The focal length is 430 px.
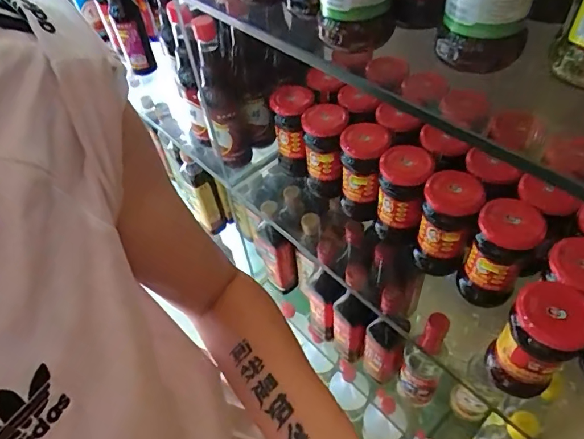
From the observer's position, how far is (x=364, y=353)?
0.76 m

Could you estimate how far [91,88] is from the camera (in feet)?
0.74

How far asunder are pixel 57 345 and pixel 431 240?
1.412 feet

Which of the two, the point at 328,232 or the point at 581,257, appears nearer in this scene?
the point at 581,257

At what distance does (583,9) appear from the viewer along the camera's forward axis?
281 millimetres

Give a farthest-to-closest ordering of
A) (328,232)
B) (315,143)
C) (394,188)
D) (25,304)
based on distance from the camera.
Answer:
(328,232)
(315,143)
(394,188)
(25,304)

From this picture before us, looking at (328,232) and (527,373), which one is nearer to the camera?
(527,373)

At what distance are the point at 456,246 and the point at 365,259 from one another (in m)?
0.25

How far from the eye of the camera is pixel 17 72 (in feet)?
0.67

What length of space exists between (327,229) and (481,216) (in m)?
0.43

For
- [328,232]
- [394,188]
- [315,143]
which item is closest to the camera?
[394,188]

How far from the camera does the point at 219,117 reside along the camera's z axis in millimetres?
662

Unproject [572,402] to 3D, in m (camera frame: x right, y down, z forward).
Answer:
(0.714, 0.466, 1.108)

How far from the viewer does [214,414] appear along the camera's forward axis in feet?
1.38

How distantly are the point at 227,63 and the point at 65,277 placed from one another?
0.55 m

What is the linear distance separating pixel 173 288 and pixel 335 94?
0.39 metres

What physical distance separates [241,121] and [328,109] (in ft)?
0.65

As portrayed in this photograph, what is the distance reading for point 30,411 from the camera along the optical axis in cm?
20.7

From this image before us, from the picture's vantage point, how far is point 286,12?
0.41 meters

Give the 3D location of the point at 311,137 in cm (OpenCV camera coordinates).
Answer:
(2.7, -11.4, 60.5)

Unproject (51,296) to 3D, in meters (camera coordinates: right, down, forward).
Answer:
(-0.120, 0.038, 0.216)

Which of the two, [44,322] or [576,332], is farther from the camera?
[576,332]

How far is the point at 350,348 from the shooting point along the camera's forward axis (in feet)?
2.59
